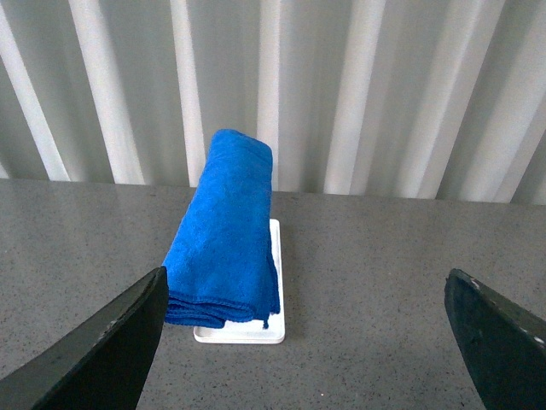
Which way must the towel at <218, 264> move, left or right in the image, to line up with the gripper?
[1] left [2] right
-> 2
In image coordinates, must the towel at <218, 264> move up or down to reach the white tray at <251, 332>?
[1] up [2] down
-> 2
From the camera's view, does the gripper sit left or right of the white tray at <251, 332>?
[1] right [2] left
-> 1
